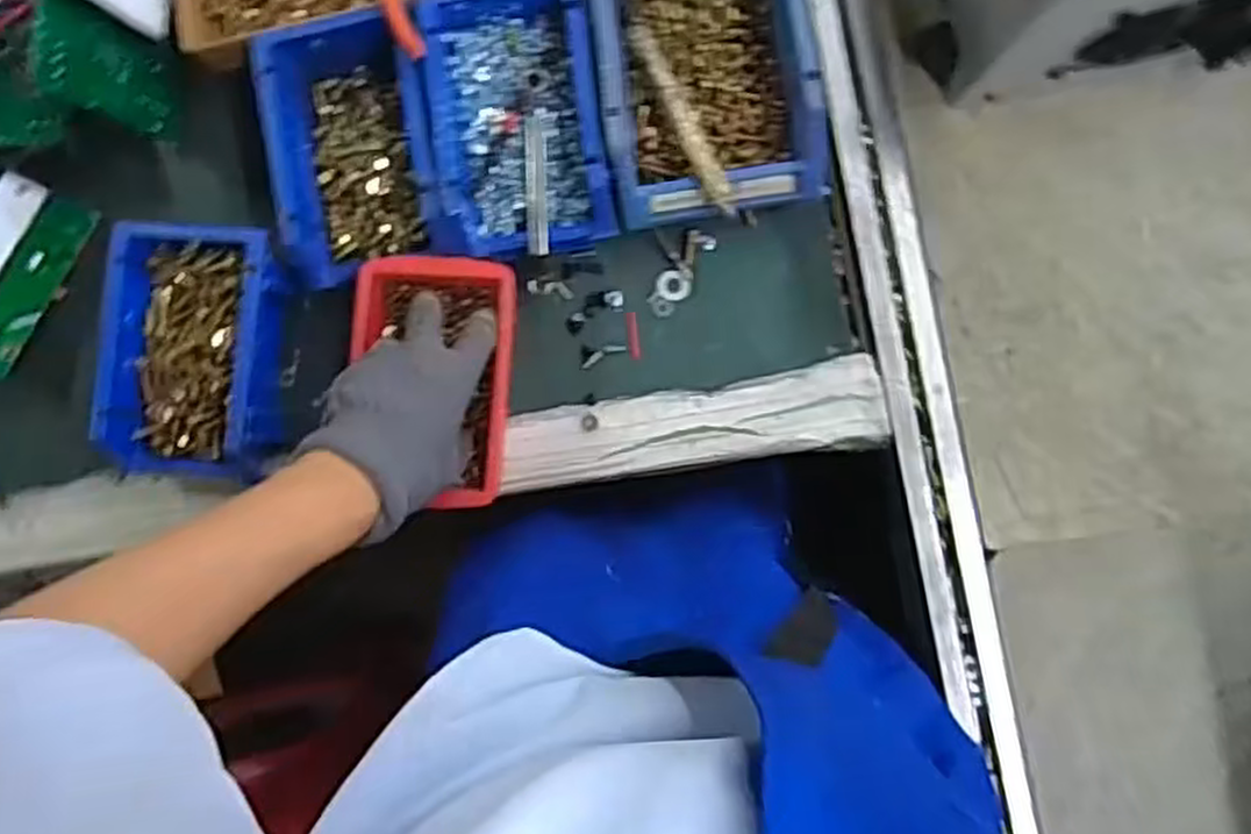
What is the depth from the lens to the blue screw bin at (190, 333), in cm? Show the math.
Edge pixels: (187, 224), (187, 475)
Physical size across the line of sight ~ 16.3 cm
Apparent size = 475 - 224 = 251 px
Focal length ~ 920 px
Depth = focal length * physical size / apparent size = 920 * 16.3 / 251 = 59.7 cm
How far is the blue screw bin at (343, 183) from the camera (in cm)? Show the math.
Edge pixels: (290, 26), (345, 283)
Physical size across the line of sight ~ 17.0 cm
Apparent size = sqrt((345 - 290)**2 + (283 - 26)**2) = 263 px
Depth = focal length * physical size / apparent size = 920 * 17.0 / 263 = 59.5 cm
